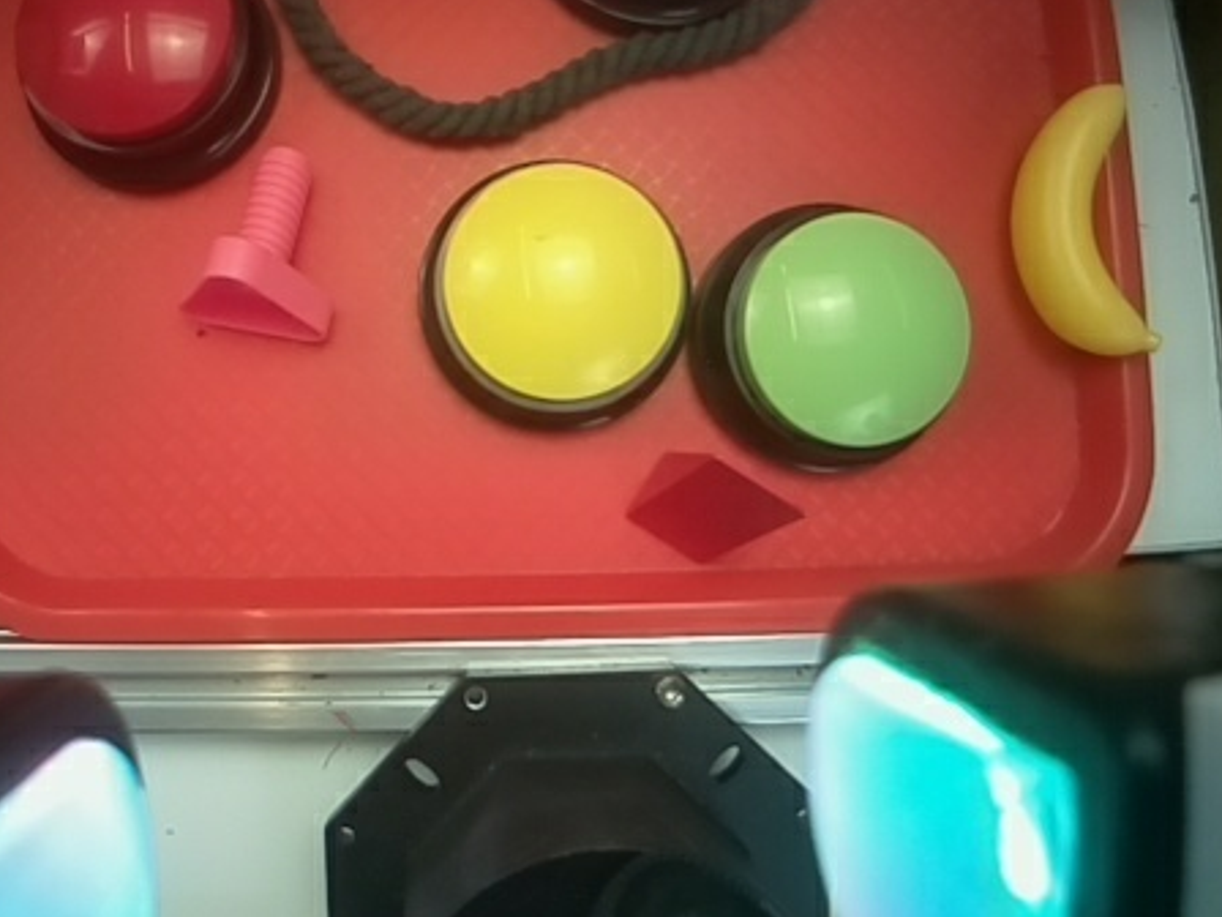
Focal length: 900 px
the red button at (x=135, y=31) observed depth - 11 inches
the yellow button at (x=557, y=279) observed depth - 11 inches
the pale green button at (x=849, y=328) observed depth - 11 inches
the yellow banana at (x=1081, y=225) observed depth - 11 inches
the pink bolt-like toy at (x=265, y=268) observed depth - 11 inches
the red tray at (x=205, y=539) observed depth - 11 inches
